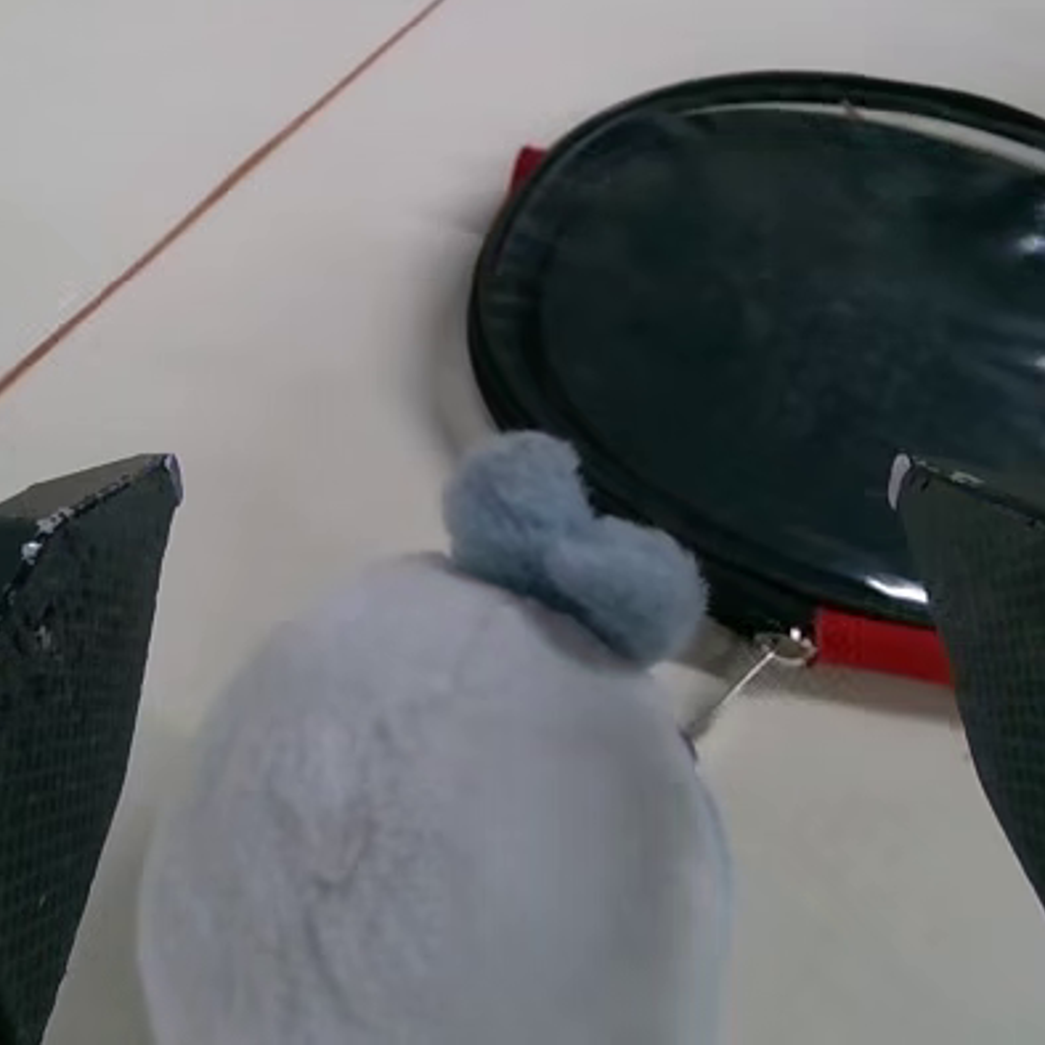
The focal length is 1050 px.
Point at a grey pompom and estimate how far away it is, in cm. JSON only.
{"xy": [526, 529], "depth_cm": 12.0}
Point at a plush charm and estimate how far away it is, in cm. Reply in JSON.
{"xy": [444, 834], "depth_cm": 10.4}
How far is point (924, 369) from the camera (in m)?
0.237
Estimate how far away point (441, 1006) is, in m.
0.097
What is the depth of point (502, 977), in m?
0.099
